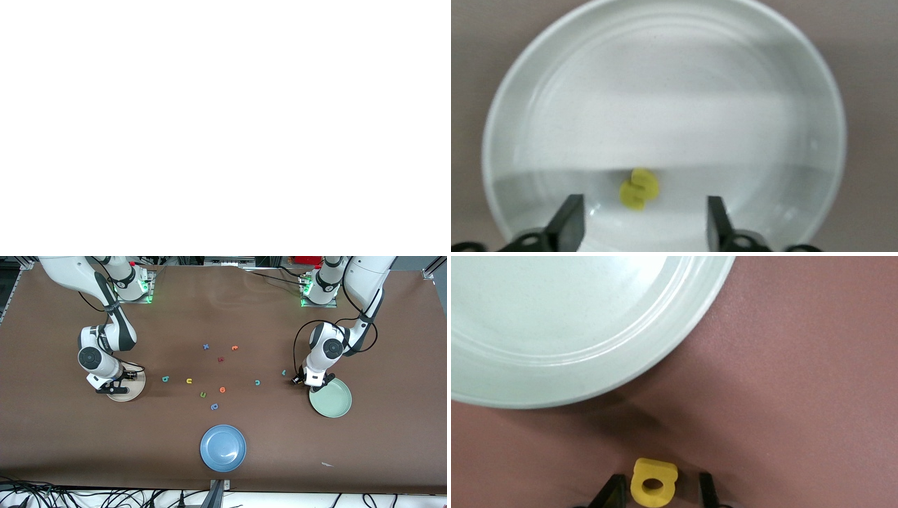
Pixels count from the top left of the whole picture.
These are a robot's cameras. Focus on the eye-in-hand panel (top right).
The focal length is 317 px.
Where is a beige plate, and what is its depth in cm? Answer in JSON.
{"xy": [797, 71], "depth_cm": 17.6}
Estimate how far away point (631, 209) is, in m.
0.201
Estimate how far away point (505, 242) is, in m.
0.204
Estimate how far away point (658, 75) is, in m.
0.179
